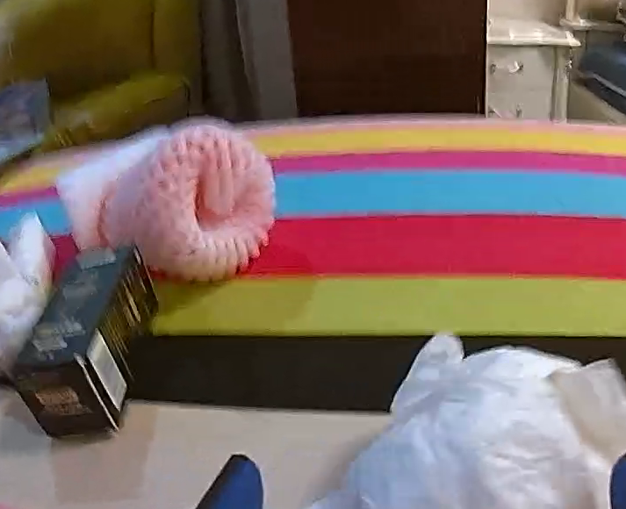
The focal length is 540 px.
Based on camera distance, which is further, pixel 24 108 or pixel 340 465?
pixel 24 108

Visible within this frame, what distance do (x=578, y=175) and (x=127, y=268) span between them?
284 millimetres

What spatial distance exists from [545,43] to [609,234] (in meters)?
1.47

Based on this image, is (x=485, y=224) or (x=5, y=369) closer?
(x=5, y=369)

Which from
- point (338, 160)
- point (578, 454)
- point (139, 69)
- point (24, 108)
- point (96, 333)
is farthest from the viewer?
point (139, 69)

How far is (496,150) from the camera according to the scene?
0.38m

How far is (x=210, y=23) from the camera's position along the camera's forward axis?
65.32 inches

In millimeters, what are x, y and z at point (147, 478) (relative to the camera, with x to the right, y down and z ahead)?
(-64, 78, 180)

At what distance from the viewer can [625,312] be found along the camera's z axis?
208 mm

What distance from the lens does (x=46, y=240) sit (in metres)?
0.32

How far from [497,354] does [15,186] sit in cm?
56.1

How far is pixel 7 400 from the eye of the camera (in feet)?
0.76

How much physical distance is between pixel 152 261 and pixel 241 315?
0.06 metres

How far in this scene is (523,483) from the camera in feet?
0.33

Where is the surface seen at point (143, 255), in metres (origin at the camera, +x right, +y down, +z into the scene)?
(-0.088, -0.001, 0.272)

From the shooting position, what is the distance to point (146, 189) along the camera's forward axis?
253mm

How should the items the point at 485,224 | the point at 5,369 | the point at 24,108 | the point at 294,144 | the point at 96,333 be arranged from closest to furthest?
1. the point at 96,333
2. the point at 5,369
3. the point at 485,224
4. the point at 294,144
5. the point at 24,108

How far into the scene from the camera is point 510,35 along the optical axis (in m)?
1.50

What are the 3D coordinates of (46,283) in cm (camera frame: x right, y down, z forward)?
(-15.8, 1.2, 29.1)

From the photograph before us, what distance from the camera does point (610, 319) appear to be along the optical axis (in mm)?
206

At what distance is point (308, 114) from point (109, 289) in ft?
1.95

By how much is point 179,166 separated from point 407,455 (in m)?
0.18

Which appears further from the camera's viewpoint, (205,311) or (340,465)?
(205,311)
